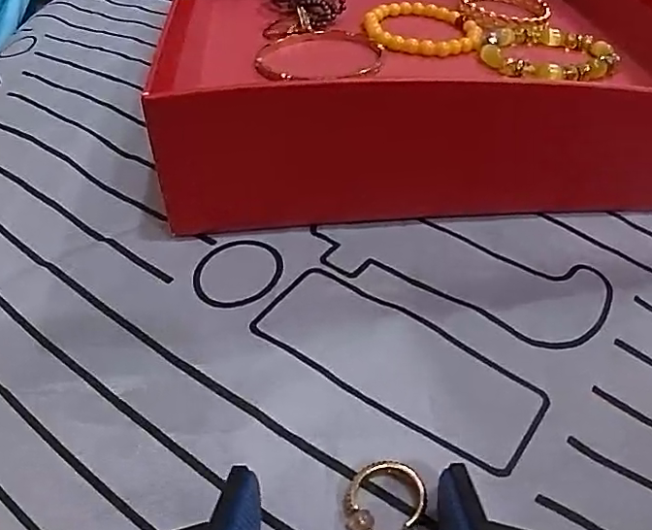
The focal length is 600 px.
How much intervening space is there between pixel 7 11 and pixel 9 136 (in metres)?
0.185

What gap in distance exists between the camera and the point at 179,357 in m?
0.148

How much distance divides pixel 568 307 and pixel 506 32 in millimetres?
182

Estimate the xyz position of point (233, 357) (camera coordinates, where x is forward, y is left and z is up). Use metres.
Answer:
(0.148, 0.023, -0.023)

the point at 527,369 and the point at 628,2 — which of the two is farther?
the point at 628,2

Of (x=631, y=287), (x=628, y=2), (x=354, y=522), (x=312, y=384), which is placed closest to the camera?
(x=354, y=522)

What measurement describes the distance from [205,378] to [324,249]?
0.178ft

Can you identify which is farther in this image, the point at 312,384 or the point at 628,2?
the point at 628,2

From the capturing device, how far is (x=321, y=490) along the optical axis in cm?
12.3

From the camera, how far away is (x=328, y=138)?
157 mm

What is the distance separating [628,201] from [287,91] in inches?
4.76

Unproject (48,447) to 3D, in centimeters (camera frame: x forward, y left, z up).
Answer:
(12.8, 6.7, -4.2)

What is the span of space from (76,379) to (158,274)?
4.0 centimetres

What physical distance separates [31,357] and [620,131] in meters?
0.181

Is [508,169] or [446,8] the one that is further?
[446,8]

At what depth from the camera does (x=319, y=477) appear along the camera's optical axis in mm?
126

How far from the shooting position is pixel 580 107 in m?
0.156

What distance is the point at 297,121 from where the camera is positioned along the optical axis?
0.153 m

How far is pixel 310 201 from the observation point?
0.569ft

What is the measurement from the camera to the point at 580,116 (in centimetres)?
15.8

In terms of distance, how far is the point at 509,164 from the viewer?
170 mm

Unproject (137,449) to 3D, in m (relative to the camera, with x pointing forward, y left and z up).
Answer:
(0.129, 0.044, -0.042)

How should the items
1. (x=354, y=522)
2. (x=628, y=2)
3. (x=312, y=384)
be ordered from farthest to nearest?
(x=628, y=2)
(x=312, y=384)
(x=354, y=522)
